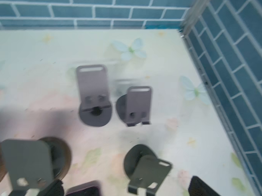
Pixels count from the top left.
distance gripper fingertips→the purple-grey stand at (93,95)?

around 198 mm

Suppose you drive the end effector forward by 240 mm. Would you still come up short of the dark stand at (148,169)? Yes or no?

no

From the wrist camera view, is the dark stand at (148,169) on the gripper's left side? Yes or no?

no

